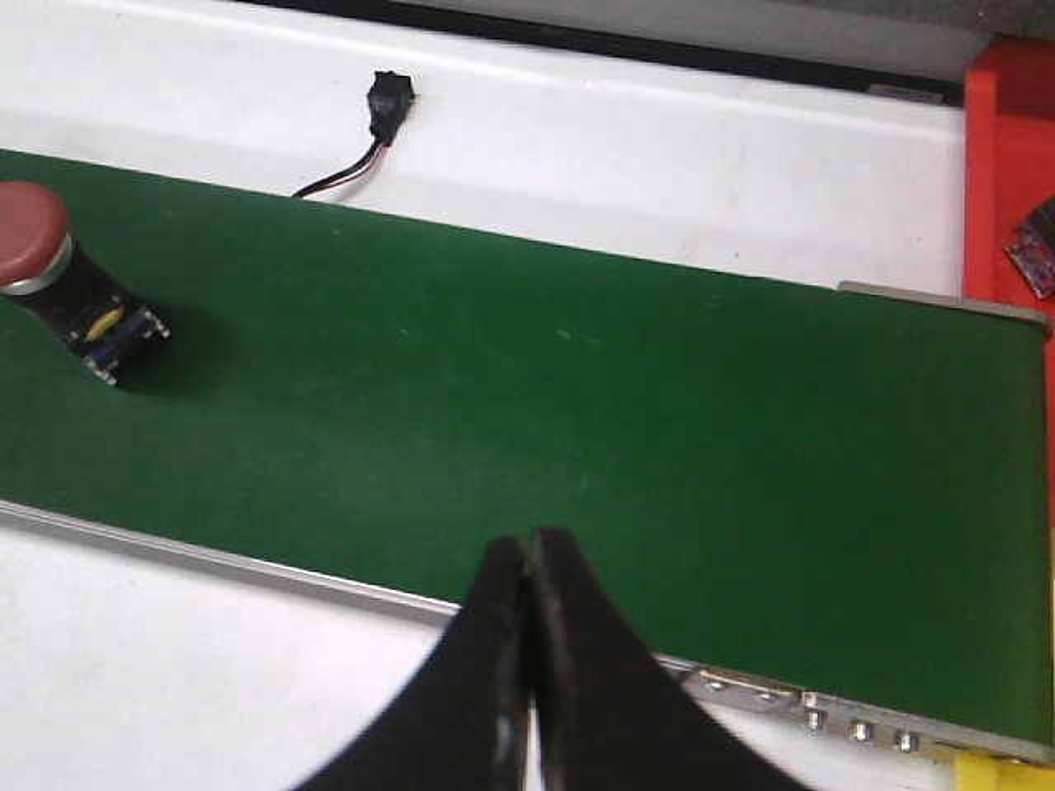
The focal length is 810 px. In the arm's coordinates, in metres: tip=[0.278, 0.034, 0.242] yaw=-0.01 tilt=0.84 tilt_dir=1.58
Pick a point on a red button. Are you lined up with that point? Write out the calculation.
Red button: at (35, 221)
Where the gripper would land, going straight down: (558, 713)
Gap right in the image ≈ -0.154 m
Gap up in the image ≈ 0.134 m
Image right, in the arm's axes = (cos(yaw), sin(yaw)) = (cos(-0.01), sin(-0.01)) = (1.000, -0.010)
Image up, in the arm's axes = (-sin(yaw), cos(yaw)) = (0.010, 1.000)
Move = gap right · image right + gap up · image up = -0.154 · (1.000, -0.010) + 0.134 · (0.010, 1.000) = (-0.153, 0.136) m
Goal = tip + move = (0.278, 0.034) + (-0.153, 0.136) = (0.125, 0.170) m
Distance to move = √((-0.153)² + 0.136²) = 0.205 m
Lined up (within 0.02 m)? 0.205 ≥ 0.02, so no
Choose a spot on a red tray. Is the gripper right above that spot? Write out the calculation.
Red tray: at (1012, 74)
Where the gripper would land, going straight down: (558, 713)
Gap right in the image ≈ 0.235 m
Gap up in the image ≈ 0.293 m
Image right, in the arm's axes = (cos(yaw), sin(yaw)) = (cos(-0.01), sin(-0.01)) = (1.000, -0.010)
Image up, in the arm's axes = (-sin(yaw), cos(yaw)) = (0.010, 1.000)
Move = gap right · image right + gap up · image up = 0.235 · (1.000, -0.010) + 0.293 · (0.010, 1.000) = (0.238, 0.291) m
Goal = tip + move = (0.278, 0.034) + (0.238, 0.291) = (0.516, 0.325) m
Distance to move = √(0.238² + 0.291²) = 0.376 m
Lined up (within 0.02 m)? 0.376 ≥ 0.02, so no
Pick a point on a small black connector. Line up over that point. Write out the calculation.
Small black connector: at (389, 98)
Where the gripper would land, going straight down: (558, 713)
Gap right in the image ≈ -0.080 m
Gap up in the image ≈ 0.312 m
Image right, in the arm's axes = (cos(yaw), sin(yaw)) = (cos(-0.01), sin(-0.01)) = (1.000, -0.010)
Image up, in the arm's axes = (-sin(yaw), cos(yaw)) = (0.010, 1.000)
Move = gap right · image right + gap up · image up = -0.080 · (1.000, -0.010) + 0.312 · (0.010, 1.000) = (-0.077, 0.313) m
Goal = tip + move = (0.278, 0.034) + (-0.077, 0.313) = (0.201, 0.347) m
Distance to move = √((-0.077)² + 0.313²) = 0.322 m
Lined up before moving (within 0.02 m)? 0.322 ≥ 0.02, so no
